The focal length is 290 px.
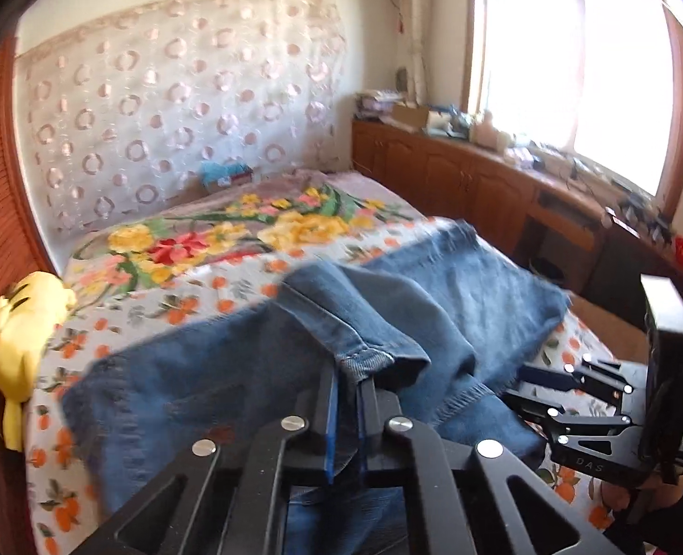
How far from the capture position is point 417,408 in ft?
0.50

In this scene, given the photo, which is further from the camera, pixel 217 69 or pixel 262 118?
pixel 262 118

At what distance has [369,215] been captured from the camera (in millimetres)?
1065

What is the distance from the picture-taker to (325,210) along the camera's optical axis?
107.5 centimetres

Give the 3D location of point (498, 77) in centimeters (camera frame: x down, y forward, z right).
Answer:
(-124.6, 125.1, 93.7)

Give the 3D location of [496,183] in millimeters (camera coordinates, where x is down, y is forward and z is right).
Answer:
(-461, 1185, 729)

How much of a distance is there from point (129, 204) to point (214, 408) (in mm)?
1883

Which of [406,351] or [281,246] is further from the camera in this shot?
[281,246]

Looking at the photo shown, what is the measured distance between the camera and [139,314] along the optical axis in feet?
0.88

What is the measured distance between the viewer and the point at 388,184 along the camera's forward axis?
1.82 metres

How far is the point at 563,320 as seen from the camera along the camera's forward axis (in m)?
0.28

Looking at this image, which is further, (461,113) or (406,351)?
(461,113)

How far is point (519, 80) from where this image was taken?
3.739ft

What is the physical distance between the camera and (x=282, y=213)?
3.417 ft

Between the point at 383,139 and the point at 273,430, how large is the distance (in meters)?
1.94

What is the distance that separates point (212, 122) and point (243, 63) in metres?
0.43

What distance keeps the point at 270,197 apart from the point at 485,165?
1.01m

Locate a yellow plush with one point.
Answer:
[18, 330]
